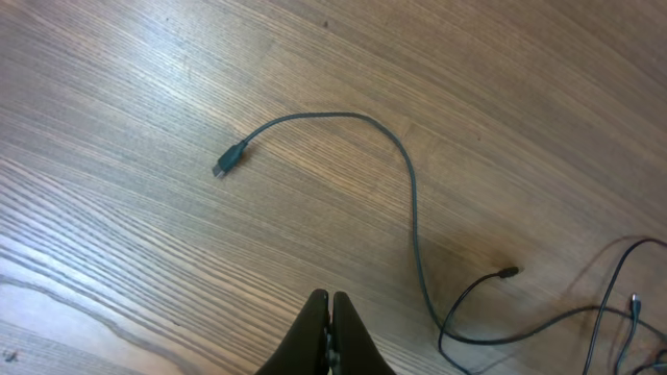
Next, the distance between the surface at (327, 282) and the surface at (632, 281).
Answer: They're about 38.4 cm apart.
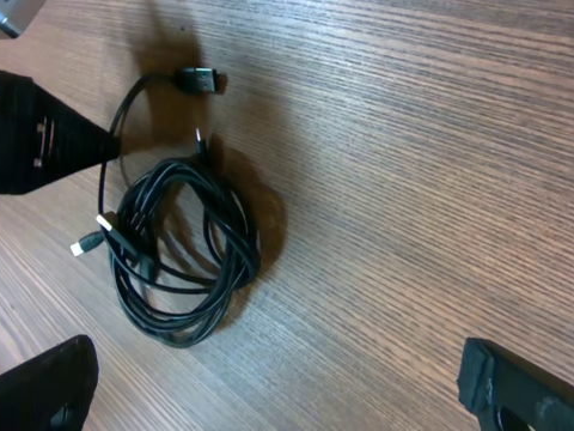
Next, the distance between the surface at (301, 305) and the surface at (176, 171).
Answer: They're about 11.0 cm apart.
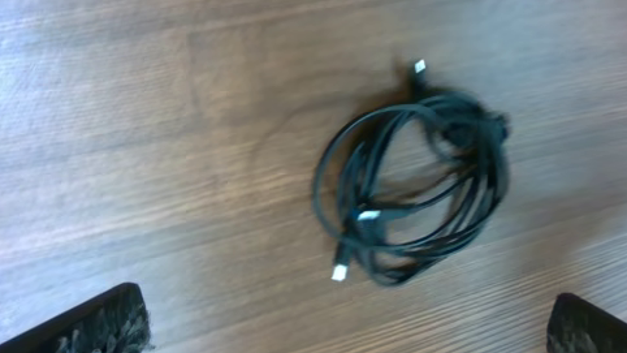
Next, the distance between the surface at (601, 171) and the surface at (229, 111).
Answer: They're about 29.7 cm apart.
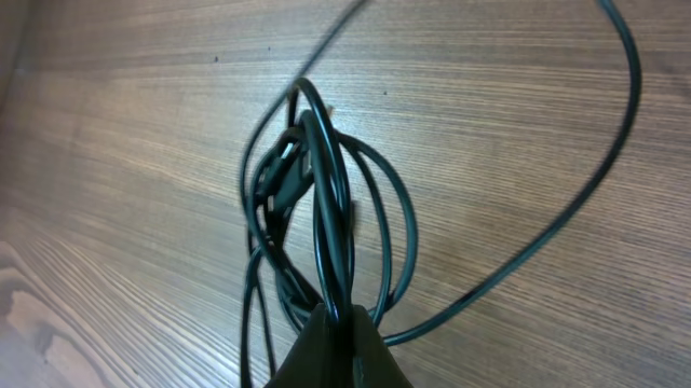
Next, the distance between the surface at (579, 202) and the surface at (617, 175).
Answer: They're about 2.5 cm apart.
